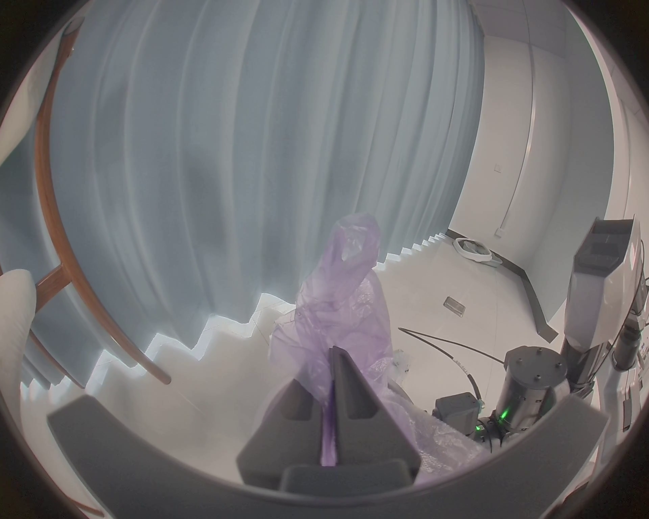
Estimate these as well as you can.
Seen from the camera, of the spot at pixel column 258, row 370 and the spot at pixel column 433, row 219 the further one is the spot at pixel column 433, row 219.
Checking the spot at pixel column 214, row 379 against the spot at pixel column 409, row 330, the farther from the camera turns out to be the spot at pixel column 409, row 330.
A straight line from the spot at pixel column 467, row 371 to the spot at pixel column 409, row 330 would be 27 cm long.
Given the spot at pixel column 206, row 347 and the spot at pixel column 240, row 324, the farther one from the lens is the spot at pixel column 240, row 324.
